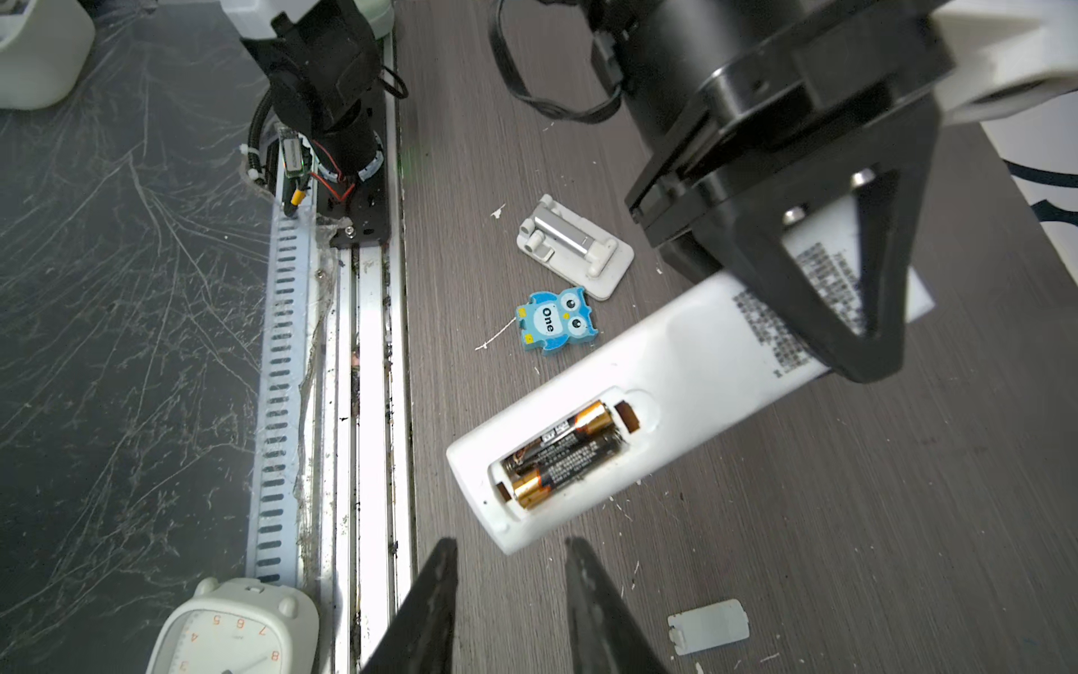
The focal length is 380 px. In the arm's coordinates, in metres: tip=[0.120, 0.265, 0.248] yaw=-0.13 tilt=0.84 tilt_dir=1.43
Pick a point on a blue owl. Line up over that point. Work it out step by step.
Blue owl: at (555, 320)
Spot straight below the gripper: (508, 535)
Error right in the picture ≈ 0.045 m
Error up in the picture ≈ 0.156 m
Picture right, in the arm's axes = (cos(yaw), sin(yaw)) = (cos(-0.13), sin(-0.13)) = (0.992, -0.130)
Picture up, in the arm's axes = (-sin(yaw), cos(yaw)) = (0.130, 0.992)
Move = error right · picture right + error up · picture up = 0.045 · (0.992, -0.130) + 0.156 · (0.130, 0.992) = (0.065, 0.149) m
Goal = tip + move = (0.120, 0.265) + (0.065, 0.149) = (0.185, 0.414) m
Length of the move = √(0.065² + 0.149²) = 0.163 m
Already lined up (within 0.02 m)? 0.163 ≥ 0.02, so no
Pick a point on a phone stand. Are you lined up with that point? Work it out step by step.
Phone stand: at (574, 247)
Spot straight below the gripper: (508, 535)
Error right in the picture ≈ 0.066 m
Error up in the picture ≈ 0.226 m
Picture right, in the arm's axes = (cos(yaw), sin(yaw)) = (cos(-0.13), sin(-0.13)) = (0.992, -0.130)
Picture up, in the arm's axes = (-sin(yaw), cos(yaw)) = (0.130, 0.992)
Move = error right · picture right + error up · picture up = 0.066 · (0.992, -0.130) + 0.226 · (0.130, 0.992) = (0.095, 0.216) m
Goal = tip + move = (0.120, 0.265) + (0.095, 0.216) = (0.215, 0.481) m
Length of the move = √(0.095² + 0.216²) = 0.236 m
Lined up (within 0.02 m)? 0.236 ≥ 0.02, so no
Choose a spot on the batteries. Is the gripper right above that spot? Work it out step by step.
Batteries: at (565, 460)
Spot straight below the gripper: (508, 535)
Error right in the picture ≈ 0.022 m
Error up in the picture ≈ 0.025 m
Picture right, in the arm's axes = (cos(yaw), sin(yaw)) = (cos(-0.13), sin(-0.13)) = (0.992, -0.130)
Picture up, in the arm's axes = (-sin(yaw), cos(yaw)) = (0.130, 0.992)
Move = error right · picture right + error up · picture up = 0.022 · (0.992, -0.130) + 0.025 · (0.130, 0.992) = (0.025, 0.022) m
Goal = tip + move = (0.120, 0.265) + (0.025, 0.022) = (0.145, 0.287) m
Length of the move = √(0.025² + 0.022²) = 0.033 m
Lined up (within 0.02 m)? 0.033 ≥ 0.02, so no
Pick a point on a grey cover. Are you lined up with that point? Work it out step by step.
Grey cover: at (709, 625)
Spot straight below the gripper: (508, 535)
Error right in the picture ≈ 0.159 m
Error up in the picture ≈ -0.076 m
Picture right, in the arm's axes = (cos(yaw), sin(yaw)) = (cos(-0.13), sin(-0.13)) = (0.992, -0.130)
Picture up, in the arm's axes = (-sin(yaw), cos(yaw)) = (0.130, 0.992)
Move = error right · picture right + error up · picture up = 0.159 · (0.992, -0.130) + (-0.076) · (0.130, 0.992) = (0.148, -0.096) m
Goal = tip + move = (0.120, 0.265) + (0.148, -0.096) = (0.268, 0.169) m
Length of the move = √(0.148² + (-0.096)²) = 0.176 m
Lined up (within 0.02 m)? 0.176 ≥ 0.02, so no
